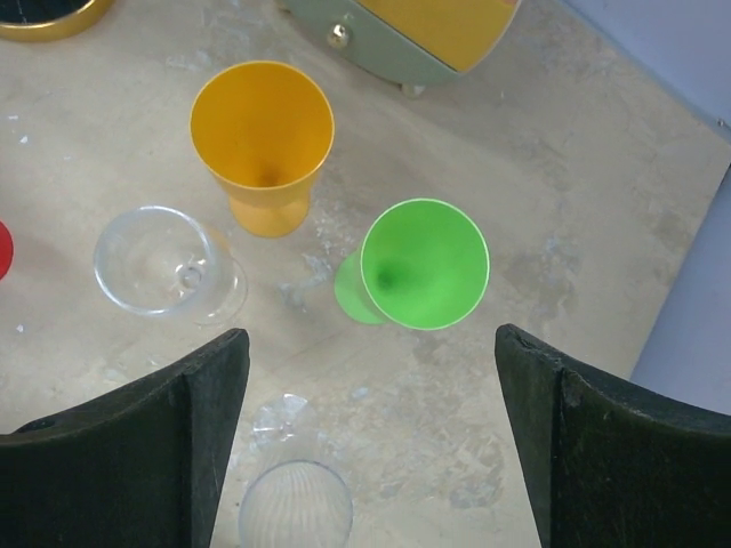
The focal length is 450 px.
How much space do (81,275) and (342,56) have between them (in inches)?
12.79

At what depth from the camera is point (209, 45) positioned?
0.431 metres

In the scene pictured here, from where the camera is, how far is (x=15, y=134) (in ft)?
1.276

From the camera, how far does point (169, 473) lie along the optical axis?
89mm

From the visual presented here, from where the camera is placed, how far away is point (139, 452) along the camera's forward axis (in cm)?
7.8

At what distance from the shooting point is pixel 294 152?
0.342m

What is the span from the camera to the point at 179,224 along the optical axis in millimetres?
243

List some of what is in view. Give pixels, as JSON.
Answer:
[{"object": "clear glass", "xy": [160, 260]}, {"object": "clear tumbler", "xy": [295, 508]}]

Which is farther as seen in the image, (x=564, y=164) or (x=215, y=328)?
(x=564, y=164)

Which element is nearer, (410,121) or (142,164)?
(142,164)

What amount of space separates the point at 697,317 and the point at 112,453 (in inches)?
22.94

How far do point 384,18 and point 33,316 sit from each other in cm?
38.6

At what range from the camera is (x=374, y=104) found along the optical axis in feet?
1.508

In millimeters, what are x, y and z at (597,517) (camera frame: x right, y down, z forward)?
(41, 43, 80)

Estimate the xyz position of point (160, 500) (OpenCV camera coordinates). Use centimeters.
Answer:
(-4.1, 4.2, 8.5)

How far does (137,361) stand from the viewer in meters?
0.391

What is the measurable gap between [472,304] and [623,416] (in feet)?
0.708

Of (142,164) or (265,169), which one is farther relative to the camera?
(142,164)
